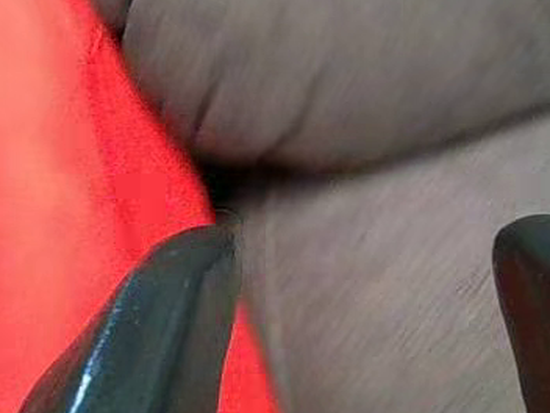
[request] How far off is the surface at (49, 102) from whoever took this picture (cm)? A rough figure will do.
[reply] 15 centimetres
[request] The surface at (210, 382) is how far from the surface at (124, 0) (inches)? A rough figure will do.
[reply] 6 inches
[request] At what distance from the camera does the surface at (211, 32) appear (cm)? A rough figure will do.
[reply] 19 centimetres
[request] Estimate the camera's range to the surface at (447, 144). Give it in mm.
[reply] 223 millimetres
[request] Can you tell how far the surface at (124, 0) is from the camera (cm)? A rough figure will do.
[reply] 19 centimetres
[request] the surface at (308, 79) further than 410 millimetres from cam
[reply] No
